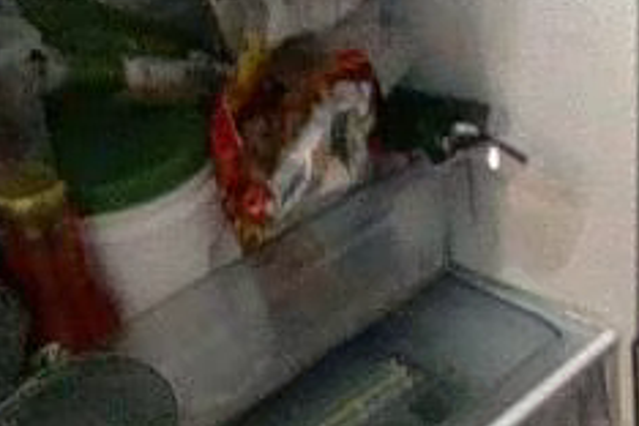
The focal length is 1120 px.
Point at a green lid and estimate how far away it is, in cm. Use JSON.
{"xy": [124, 151], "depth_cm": 59.1}
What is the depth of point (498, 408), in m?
0.702
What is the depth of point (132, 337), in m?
0.613
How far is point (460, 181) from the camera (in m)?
0.730
